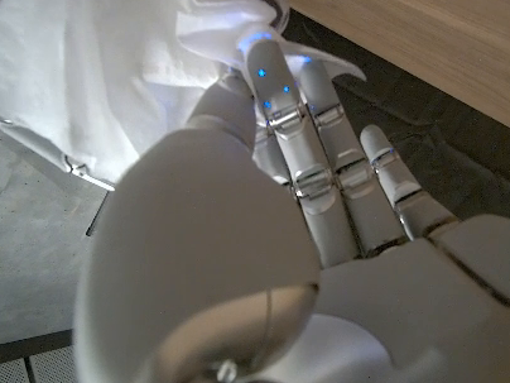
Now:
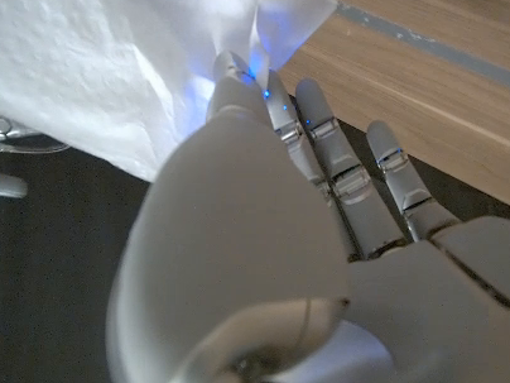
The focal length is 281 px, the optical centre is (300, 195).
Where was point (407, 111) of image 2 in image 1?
out of view
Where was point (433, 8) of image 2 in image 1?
out of view
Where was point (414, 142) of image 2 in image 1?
out of view
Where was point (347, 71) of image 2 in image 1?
out of view
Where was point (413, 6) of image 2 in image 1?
out of view
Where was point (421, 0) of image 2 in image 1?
out of view
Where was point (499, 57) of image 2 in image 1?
out of view
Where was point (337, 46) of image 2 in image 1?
out of view
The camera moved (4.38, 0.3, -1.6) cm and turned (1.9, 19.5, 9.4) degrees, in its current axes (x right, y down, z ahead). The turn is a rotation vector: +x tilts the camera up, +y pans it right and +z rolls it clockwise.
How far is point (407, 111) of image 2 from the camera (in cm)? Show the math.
Same point in image 1: out of view, so can't triangulate
Estimated depth: about 40.2 cm
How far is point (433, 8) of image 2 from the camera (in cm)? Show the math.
Same point in image 1: out of view, so can't triangulate
Estimated depth: about 24.0 cm
